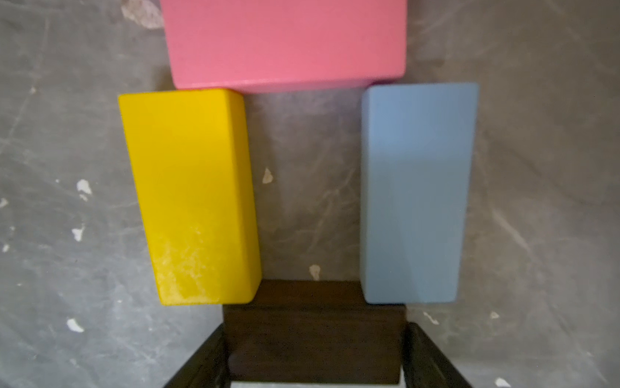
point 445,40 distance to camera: 3.0 inches
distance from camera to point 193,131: 2.7 inches
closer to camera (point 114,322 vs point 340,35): point 340,35
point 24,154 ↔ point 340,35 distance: 4.4 inches
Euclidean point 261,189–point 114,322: 3.2 inches
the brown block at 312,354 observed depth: 3.3 inches
